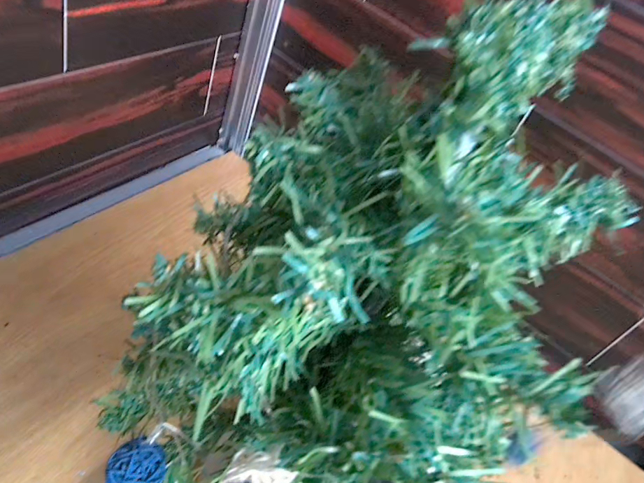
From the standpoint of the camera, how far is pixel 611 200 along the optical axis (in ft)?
0.653

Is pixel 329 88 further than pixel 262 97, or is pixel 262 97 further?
pixel 262 97

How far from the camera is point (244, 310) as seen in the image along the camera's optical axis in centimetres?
16.5

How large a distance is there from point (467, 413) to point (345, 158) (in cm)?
10.1

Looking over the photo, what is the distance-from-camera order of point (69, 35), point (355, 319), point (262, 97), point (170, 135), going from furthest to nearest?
point (262, 97)
point (170, 135)
point (69, 35)
point (355, 319)

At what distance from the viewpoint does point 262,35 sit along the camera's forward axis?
62.9cm

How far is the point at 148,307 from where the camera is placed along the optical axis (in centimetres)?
17.0

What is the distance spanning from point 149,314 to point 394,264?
92 millimetres

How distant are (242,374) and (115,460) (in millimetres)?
113

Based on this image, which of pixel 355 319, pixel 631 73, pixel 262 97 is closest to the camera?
pixel 355 319

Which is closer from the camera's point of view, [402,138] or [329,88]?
[402,138]

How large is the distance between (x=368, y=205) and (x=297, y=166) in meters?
0.033

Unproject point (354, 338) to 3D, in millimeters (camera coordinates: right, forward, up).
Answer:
(13, 203, -39)

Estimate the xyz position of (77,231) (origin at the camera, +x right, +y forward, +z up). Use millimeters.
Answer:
(-274, 513, 11)

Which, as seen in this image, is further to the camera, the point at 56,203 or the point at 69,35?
the point at 56,203

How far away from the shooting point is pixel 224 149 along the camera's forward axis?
0.725 meters

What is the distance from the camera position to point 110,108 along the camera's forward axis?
1.679 ft

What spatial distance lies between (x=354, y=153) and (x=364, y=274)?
0.046 metres

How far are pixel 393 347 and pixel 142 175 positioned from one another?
51.6 cm

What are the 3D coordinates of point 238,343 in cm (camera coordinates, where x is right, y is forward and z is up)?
(-3.0, 16.9, -3.5)

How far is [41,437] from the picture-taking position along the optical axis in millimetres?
365

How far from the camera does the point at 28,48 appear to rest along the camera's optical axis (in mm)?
392

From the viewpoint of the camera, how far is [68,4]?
0.400 m
